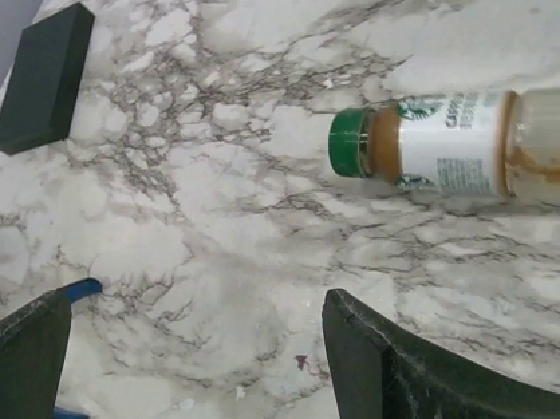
> In the image, which direction should the bottle near (x=541, y=143) be nudged to increase its distance from the marble, left or right?
right
> Poking the marble so it moves away from the image's vertical centre line: right or left side?
right
> Which side edge of the frame is the bottle near (x=541, y=143) closest to: right or left?
right
> Switching sharp focus from the bottle near (x=541, y=143) to the marble, should the focus distance move farther or nearer?
farther
> If the bottle near (x=541, y=143) were perfectly sharp in this shot, would any blur on the marble come from it being in front of the focus or behind the focus?
behind the focus
